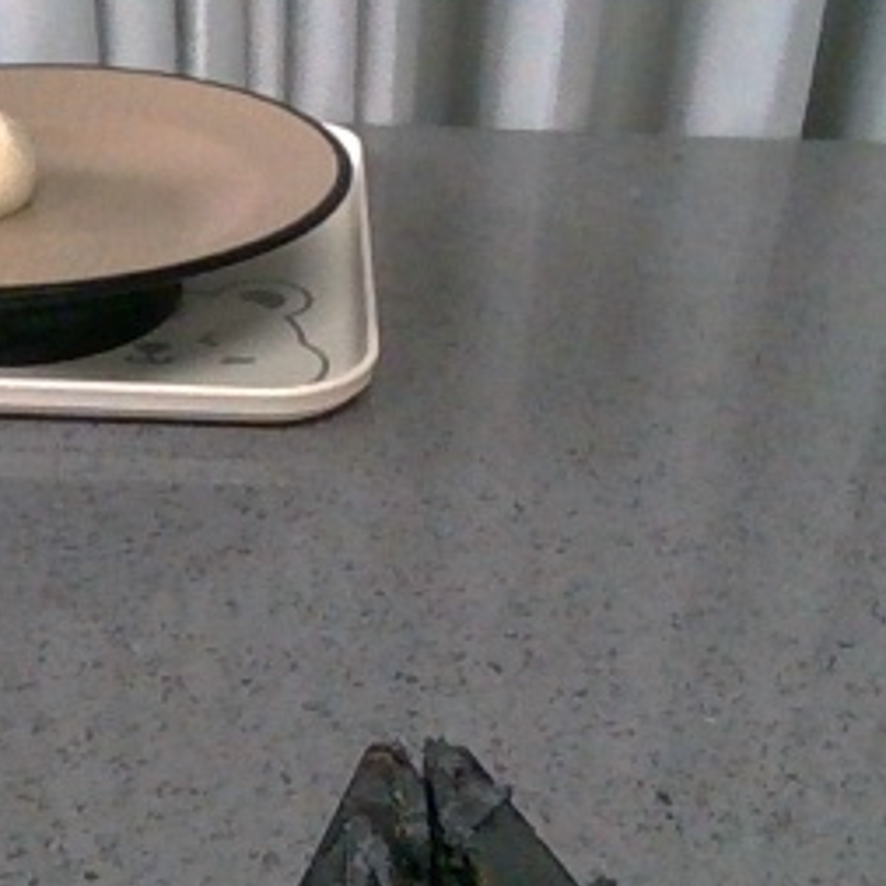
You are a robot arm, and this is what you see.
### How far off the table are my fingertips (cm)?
I'd estimate 12.9 cm.

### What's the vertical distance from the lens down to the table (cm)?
It's 19.9 cm up.

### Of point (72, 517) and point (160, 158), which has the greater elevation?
Point (160, 158) is higher.

